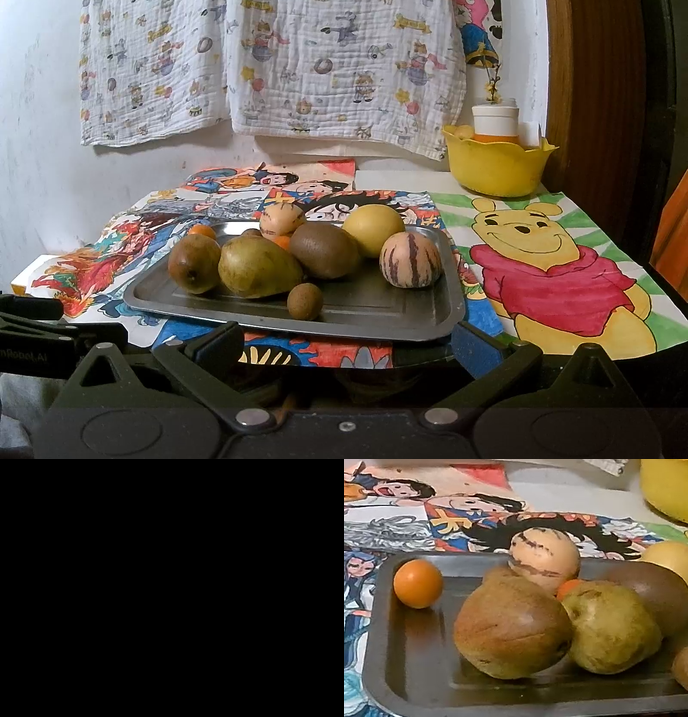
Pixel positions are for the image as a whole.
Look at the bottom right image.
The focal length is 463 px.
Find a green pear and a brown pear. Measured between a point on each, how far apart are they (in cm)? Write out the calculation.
Green pear: pixel (612, 628), depth ≈ 23.3 cm
Brown pear: pixel (509, 634), depth ≈ 22.2 cm
Difference across the image ≈ 5.7 cm
Depth difference = 23.3 - 22.2 = 1.1 cm
Straight-line distance = √(difference across the image² + depth difference²) = √(5.7² + 1.1²) = 5.8 cm
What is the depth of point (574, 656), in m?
0.249
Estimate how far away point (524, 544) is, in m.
0.328
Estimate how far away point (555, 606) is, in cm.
22.5
